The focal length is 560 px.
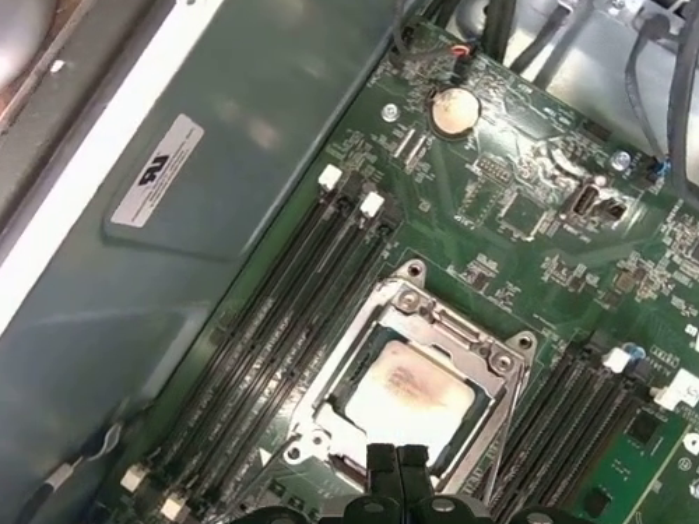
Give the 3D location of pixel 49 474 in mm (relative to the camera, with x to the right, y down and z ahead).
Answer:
(-106, 75, 198)

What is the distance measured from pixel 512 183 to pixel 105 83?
0.18 meters

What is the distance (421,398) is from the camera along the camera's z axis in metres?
0.23

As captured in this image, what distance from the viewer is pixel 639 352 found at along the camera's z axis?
222 millimetres

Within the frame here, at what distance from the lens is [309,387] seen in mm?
239

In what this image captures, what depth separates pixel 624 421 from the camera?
0.22m

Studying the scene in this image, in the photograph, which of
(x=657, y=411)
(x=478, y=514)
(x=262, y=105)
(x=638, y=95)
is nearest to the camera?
(x=478, y=514)

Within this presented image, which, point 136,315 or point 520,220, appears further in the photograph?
point 520,220

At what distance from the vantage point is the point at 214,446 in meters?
0.24

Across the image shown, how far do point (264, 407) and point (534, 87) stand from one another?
18.1 cm

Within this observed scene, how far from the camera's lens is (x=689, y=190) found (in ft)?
0.71

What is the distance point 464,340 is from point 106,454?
0.514 ft

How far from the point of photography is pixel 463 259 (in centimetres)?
23.7

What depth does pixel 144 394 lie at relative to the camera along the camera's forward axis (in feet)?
0.79

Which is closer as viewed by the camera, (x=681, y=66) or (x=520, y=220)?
(x=681, y=66)

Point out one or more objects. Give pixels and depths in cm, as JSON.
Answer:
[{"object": "silvery cpu cover", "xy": [401, 313], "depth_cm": 23.1}]

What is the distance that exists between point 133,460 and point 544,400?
0.585ft

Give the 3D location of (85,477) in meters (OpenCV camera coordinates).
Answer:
(-0.107, 0.088, 0.227)
